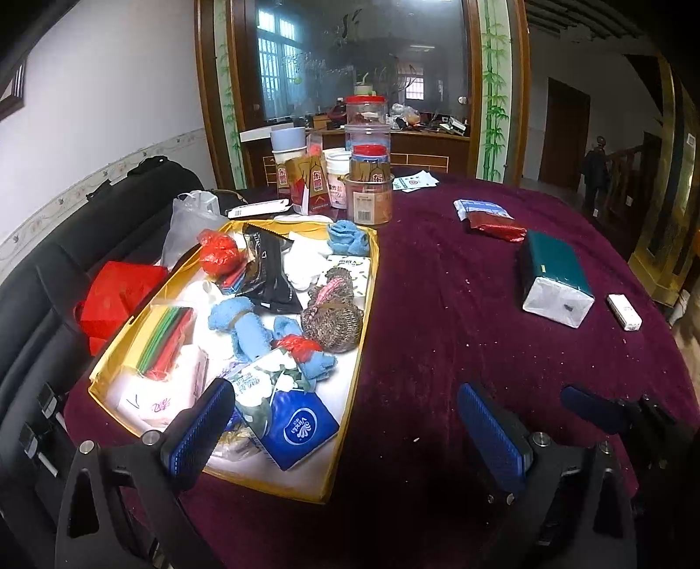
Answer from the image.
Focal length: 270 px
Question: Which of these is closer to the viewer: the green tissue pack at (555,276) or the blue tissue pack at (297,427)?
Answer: It's the blue tissue pack.

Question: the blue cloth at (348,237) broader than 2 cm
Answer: yes

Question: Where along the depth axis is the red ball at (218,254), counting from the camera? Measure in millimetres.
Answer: About 282 mm.

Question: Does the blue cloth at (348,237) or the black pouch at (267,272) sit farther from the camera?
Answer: The blue cloth, it's more distant.

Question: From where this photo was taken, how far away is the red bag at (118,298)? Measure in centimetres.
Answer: Approximately 56.2 cm.

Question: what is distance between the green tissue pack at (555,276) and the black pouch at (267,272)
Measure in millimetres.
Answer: Estimated: 323 mm.

